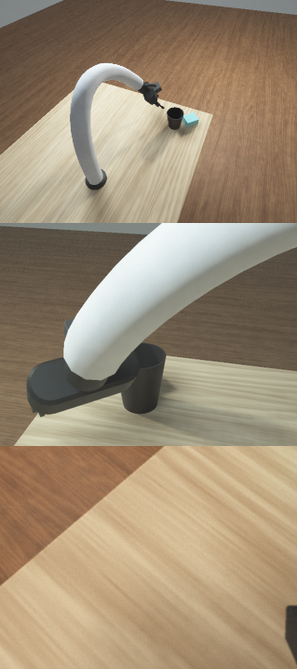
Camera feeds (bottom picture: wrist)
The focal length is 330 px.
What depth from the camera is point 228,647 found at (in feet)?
0.569

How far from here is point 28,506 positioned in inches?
47.73

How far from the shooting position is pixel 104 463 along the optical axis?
1248mm

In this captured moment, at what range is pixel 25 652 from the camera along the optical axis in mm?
187

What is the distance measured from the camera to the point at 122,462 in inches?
48.83

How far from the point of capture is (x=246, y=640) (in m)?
0.173

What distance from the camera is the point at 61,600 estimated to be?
0.195m

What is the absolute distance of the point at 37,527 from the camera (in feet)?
3.856
